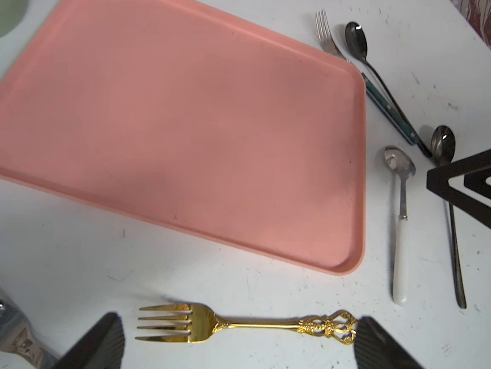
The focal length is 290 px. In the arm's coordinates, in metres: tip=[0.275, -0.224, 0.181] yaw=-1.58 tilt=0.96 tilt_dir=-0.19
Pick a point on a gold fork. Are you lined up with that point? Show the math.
Gold fork: at (199, 323)
Where the gripper would land if it went straight down: (191, 322)
Gap right in the image ≈ 0.006 m
Gap up in the image ≈ -0.001 m
Image right, in the arm's axes = (cos(yaw), sin(yaw)) = (cos(-1.58), sin(-1.58)) = (-0.009, -1.000)
Image up, in the arm's axes = (-sin(yaw), cos(yaw)) = (1.000, -0.009)
Move = gap right * image right + gap up * image up = 0.006 * (-0.009, -1.000) + (-0.001) * (1.000, -0.009) = (-0.001, -0.006) m
New position = tip + move = (0.275, -0.224) + (-0.001, -0.006) = (0.274, -0.230) m
Length of the move = sqrt((-0.001)^2 + (-0.006)^2) = 0.006 m
Lined up (within 0.02 m)? 0.006 < 0.02, so yes
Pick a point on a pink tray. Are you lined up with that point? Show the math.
Pink tray: at (159, 112)
Where the gripper would land if it went straight down: (191, 322)
Gap right in the image ≈ -0.049 m
Gap up in the image ≈ 0.187 m
Image right, in the arm's axes = (cos(yaw), sin(yaw)) = (cos(-1.58), sin(-1.58)) = (-0.009, -1.000)
Image up, in the arm's axes = (-sin(yaw), cos(yaw)) = (1.000, -0.009)
Move = gap right * image right + gap up * image up = -0.049 * (-0.009, -1.000) + 0.187 * (1.000, -0.009) = (0.187, 0.047) m
New position = tip + move = (0.275, -0.224) + (0.187, 0.047) = (0.462, -0.177) m
Length of the move = sqrt(0.187^2 + 0.047^2) = 0.193 m
Lined up (within 0.02 m)? 0.193 >= 0.02, so no
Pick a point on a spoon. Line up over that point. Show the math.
Spoon: at (399, 162)
Where the gripper would land if it went straight down: (191, 322)
Gap right in the image ≈ 0.250 m
Gap up in the image ≈ 0.167 m
Image right, in the arm's axes = (cos(yaw), sin(yaw)) = (cos(-1.58), sin(-1.58)) = (-0.009, -1.000)
Image up, in the arm's axes = (-sin(yaw), cos(yaw)) = (1.000, -0.009)
Move = gap right * image right + gap up * image up = 0.250 * (-0.009, -1.000) + 0.167 * (1.000, -0.009) = (0.165, -0.252) m
New position = tip + move = (0.275, -0.224) + (0.165, -0.252) = (0.440, -0.476) m
Length of the move = sqrt(0.165^2 + (-0.252)^2) = 0.301 m
Lined up to begin with (within 0.02 m)? 0.301 >= 0.02, so no
